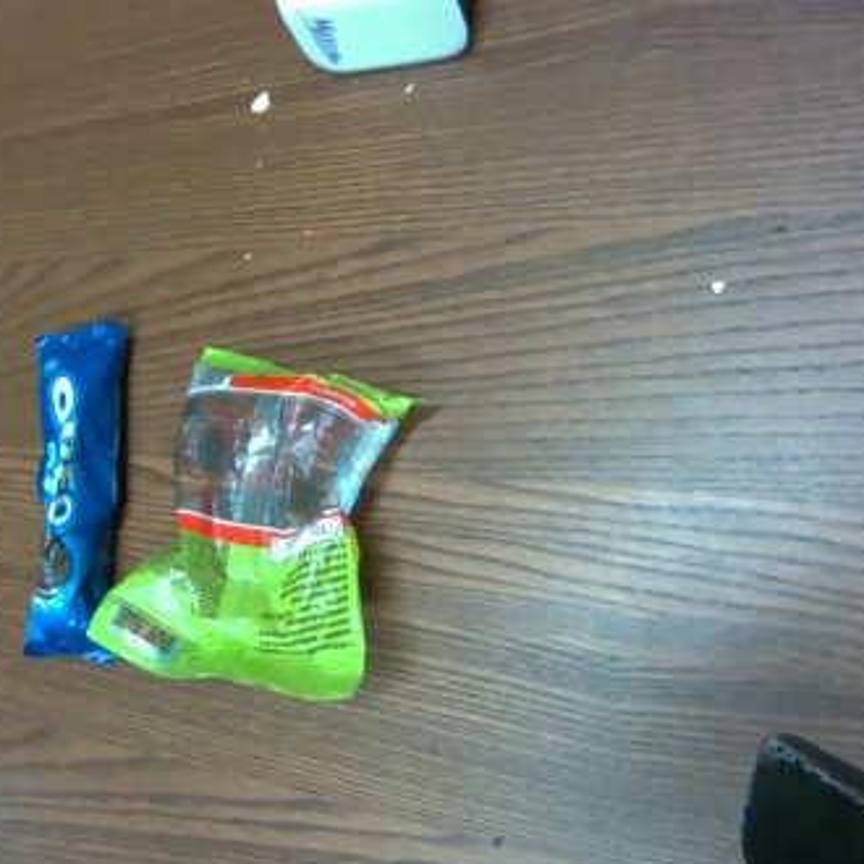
Question: Suppose a fan blew on the green crinkled plastic snack bag at (236, 611) from the side that faces away from the centre of the picture. Which way would it get pushed, left or right? Answer in JSON.
Answer: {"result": "right"}

Question: Which image half, right or left, should the arm drop a lid in so it shares a side with the blue Oreo pack? Answer in JSON.
Answer: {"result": "left"}

Question: On a round trip from its current spot to the blue Oreo pack and back, does the gripper's outbound leg head left in the camera view? Answer in JSON.
Answer: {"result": "yes"}

